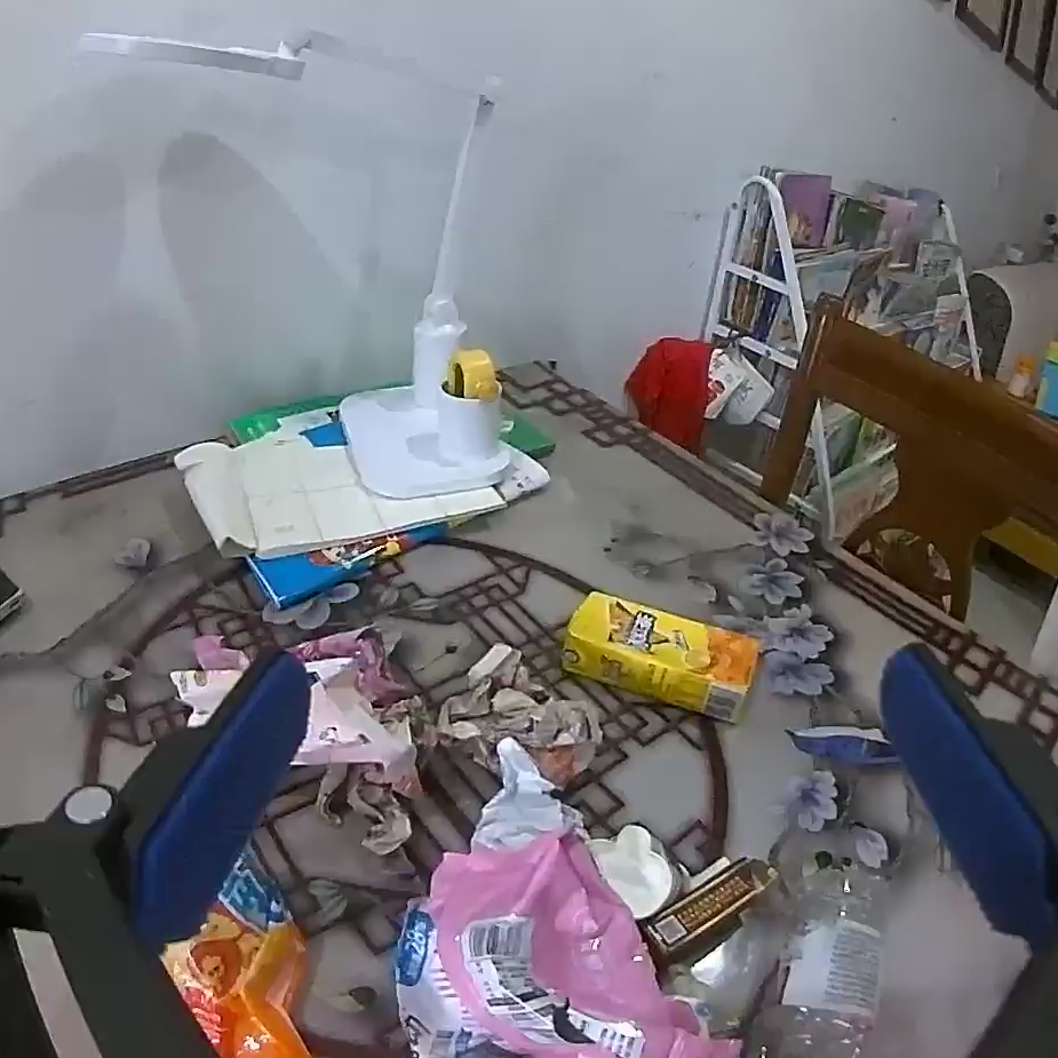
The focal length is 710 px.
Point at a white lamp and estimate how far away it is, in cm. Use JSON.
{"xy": [438, 422], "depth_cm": 64.2}
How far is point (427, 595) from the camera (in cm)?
53.8
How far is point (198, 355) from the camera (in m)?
0.64
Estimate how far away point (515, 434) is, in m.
0.76
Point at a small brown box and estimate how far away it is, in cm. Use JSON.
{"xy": [707, 903], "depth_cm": 29.6}
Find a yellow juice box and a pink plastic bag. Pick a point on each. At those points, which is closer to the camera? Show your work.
Yellow juice box: at (661, 655), depth ≈ 47.1 cm
Pink plastic bag: at (533, 947), depth ≈ 22.7 cm
Comparison: 22.7 < 47.1
Answer: pink plastic bag
